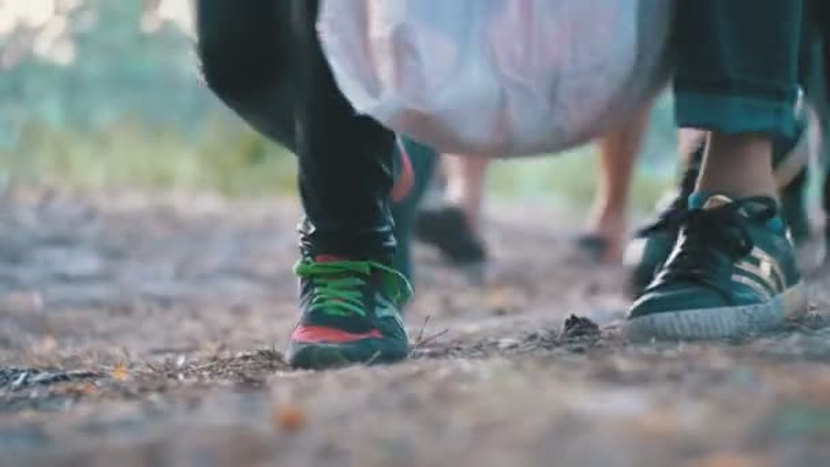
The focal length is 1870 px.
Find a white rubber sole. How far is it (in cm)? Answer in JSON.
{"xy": [718, 320], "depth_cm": 191.9}
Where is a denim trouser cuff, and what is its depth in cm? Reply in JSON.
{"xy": [736, 114], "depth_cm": 193.1}
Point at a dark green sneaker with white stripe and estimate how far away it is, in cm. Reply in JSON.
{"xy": [722, 275], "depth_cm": 194.9}
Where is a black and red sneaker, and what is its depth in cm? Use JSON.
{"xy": [348, 314], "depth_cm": 198.2}
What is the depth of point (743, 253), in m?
1.97
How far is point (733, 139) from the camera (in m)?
1.98
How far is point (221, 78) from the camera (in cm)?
216.1
